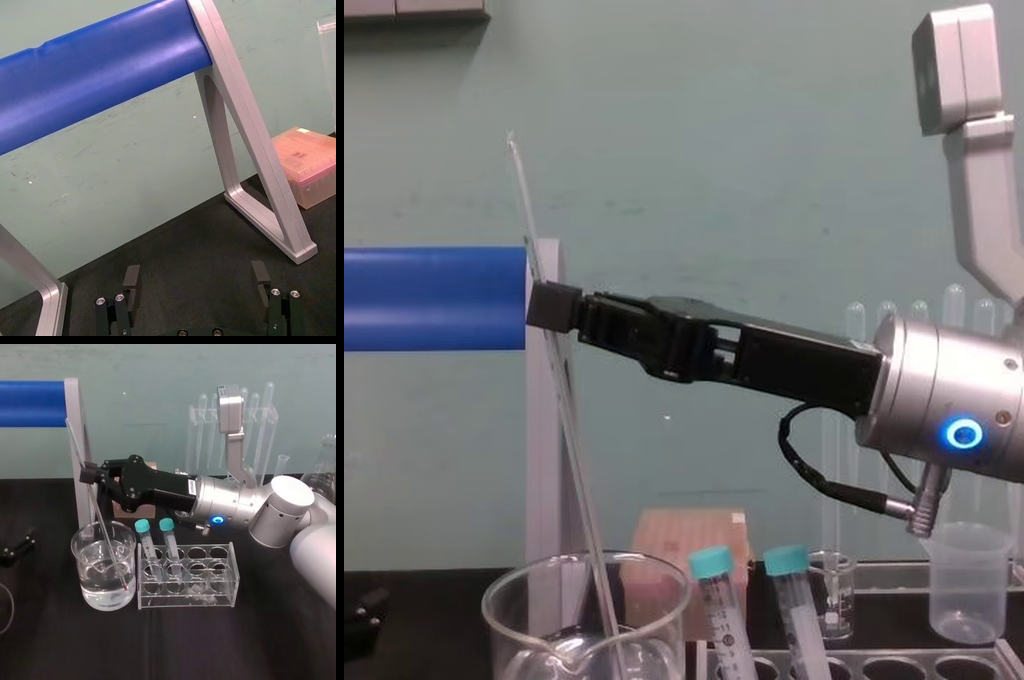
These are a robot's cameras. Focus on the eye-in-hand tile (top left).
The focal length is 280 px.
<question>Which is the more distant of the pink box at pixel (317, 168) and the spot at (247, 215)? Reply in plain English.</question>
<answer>The spot at (247, 215) is more distant.</answer>
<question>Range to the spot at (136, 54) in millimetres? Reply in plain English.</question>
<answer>It's roughly 230 mm from the lens.</answer>
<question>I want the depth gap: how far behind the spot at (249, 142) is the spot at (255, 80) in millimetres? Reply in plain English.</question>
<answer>Roughly 421 mm farther from the camera.</answer>
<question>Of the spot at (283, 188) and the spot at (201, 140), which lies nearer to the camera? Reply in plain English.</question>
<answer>That's the spot at (283, 188).</answer>
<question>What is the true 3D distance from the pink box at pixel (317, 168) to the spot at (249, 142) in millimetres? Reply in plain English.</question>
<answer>That's roughly 98 mm.</answer>
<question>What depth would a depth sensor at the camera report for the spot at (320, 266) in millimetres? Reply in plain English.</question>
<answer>About 240 mm from the camera.</answer>
